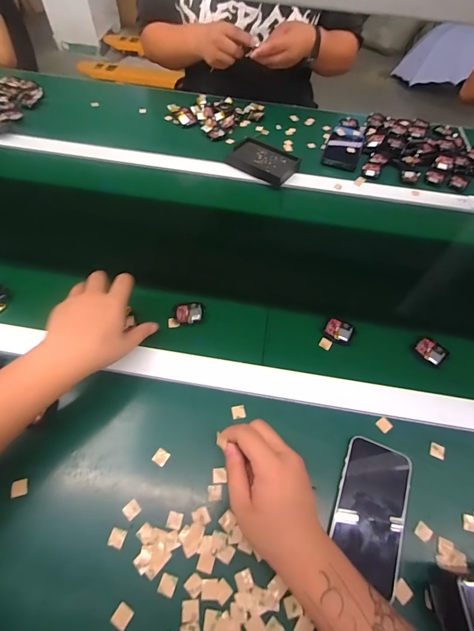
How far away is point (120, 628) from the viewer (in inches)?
11.75

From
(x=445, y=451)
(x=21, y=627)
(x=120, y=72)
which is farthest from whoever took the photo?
(x=120, y=72)

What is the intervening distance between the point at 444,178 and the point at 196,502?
0.783 metres

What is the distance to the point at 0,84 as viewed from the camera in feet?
2.568

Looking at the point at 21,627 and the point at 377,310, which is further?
the point at 377,310

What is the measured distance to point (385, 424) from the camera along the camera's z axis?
407mm

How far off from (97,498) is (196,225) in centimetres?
87.1

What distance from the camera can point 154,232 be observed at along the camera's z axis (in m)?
1.041

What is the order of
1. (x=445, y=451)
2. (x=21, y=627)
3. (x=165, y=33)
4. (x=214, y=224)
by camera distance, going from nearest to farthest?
(x=21, y=627)
(x=445, y=451)
(x=165, y=33)
(x=214, y=224)

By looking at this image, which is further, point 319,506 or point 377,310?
point 377,310

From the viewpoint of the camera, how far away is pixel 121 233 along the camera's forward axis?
991 millimetres

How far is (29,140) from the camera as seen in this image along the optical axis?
2.145 feet

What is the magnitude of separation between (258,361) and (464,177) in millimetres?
635

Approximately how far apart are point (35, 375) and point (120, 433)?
12.1 cm

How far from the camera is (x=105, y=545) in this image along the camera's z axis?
0.329 metres

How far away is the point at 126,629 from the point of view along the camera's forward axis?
0.299 metres

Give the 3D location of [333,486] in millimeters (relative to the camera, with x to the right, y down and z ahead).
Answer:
(111, 198, 368)

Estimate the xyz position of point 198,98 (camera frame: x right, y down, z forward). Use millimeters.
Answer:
(-97, -544, 800)

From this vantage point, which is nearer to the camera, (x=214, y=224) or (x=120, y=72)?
(x=214, y=224)

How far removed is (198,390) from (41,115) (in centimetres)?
79.1

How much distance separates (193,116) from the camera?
2.471 ft

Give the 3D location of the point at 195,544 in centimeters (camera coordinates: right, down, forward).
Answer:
(-4.3, 23.9, 33.4)

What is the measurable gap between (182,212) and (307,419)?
0.824 m
